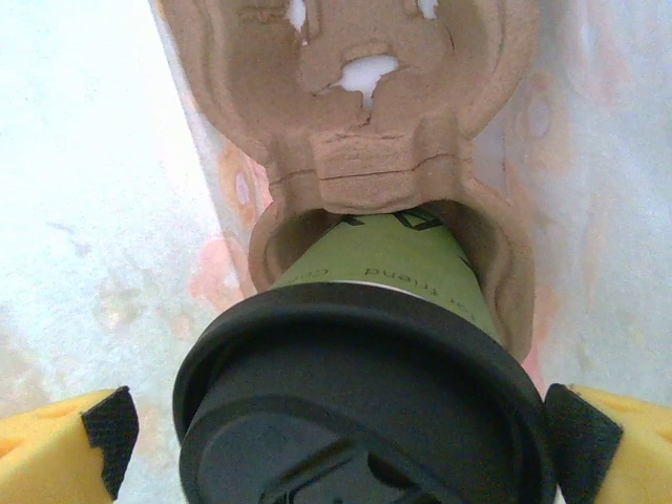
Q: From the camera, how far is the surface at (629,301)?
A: roughly 19.0 centimetres
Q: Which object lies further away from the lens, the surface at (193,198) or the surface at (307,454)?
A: the surface at (193,198)
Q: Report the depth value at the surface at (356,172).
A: roughly 14.8 centimetres
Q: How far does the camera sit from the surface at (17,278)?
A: roughly 26.1 centimetres
